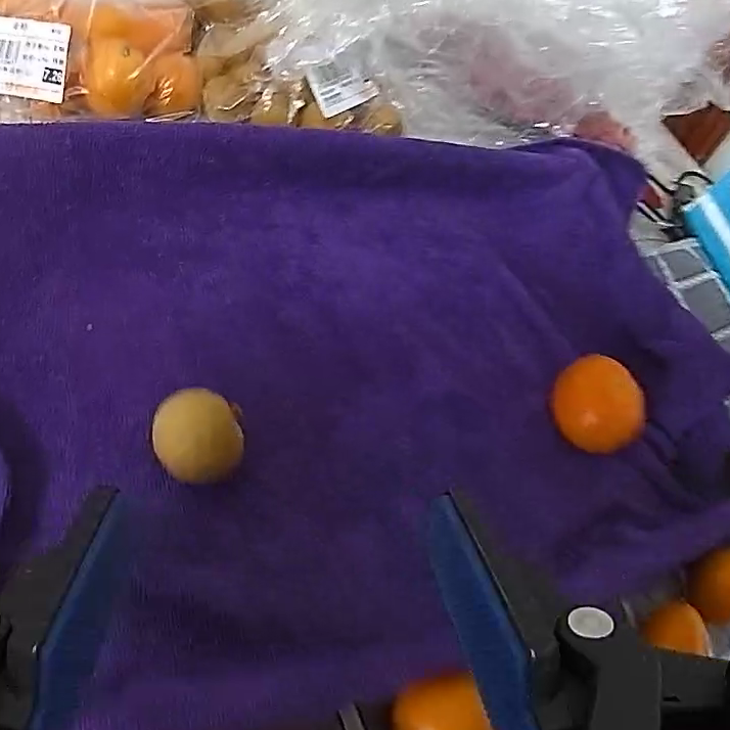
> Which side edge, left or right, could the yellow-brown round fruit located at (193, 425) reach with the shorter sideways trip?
left
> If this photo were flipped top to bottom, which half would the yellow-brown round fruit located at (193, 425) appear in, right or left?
left
